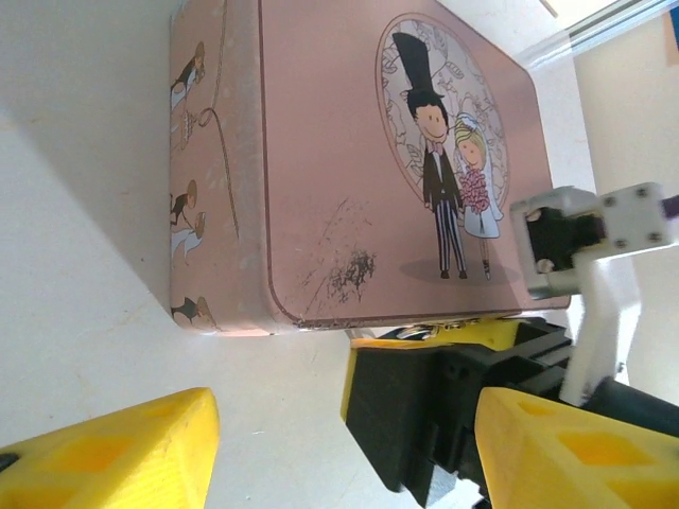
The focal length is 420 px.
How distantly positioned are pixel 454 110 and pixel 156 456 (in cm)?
21.3

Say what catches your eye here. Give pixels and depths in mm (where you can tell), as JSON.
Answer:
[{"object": "pink box", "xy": [340, 159], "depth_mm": 159}, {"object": "small silvery glint", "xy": [424, 332]}]

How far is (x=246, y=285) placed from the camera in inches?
5.29

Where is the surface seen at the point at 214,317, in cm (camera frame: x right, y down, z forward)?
(-4.7, 2.4, 15.7)

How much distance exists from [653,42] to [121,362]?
88.0cm

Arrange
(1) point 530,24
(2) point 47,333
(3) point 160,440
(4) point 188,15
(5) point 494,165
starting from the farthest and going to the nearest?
1. (1) point 530,24
2. (5) point 494,165
3. (4) point 188,15
4. (2) point 47,333
5. (3) point 160,440

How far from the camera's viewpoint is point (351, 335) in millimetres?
259

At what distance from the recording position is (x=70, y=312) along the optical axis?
16.4 cm

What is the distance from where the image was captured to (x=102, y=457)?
6.7 centimetres

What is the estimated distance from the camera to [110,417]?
0.251 ft

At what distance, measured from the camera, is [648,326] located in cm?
63.7

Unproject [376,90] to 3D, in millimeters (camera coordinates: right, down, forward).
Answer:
(16, -71, 181)

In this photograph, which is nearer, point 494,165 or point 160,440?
point 160,440

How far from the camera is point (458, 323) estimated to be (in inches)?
8.07

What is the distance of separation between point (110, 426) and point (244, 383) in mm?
140

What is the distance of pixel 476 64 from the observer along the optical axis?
251 mm

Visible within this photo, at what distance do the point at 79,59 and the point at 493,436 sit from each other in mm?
213

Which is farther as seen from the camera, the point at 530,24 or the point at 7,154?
the point at 530,24
